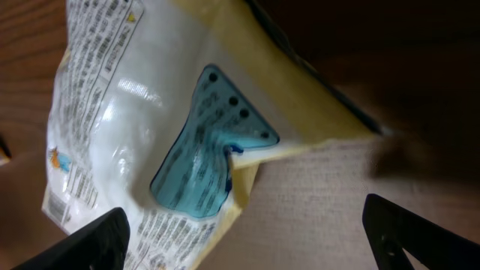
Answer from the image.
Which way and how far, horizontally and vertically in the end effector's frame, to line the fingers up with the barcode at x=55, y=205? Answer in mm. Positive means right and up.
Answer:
(-119, -37)
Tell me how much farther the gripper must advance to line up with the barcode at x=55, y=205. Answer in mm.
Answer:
50
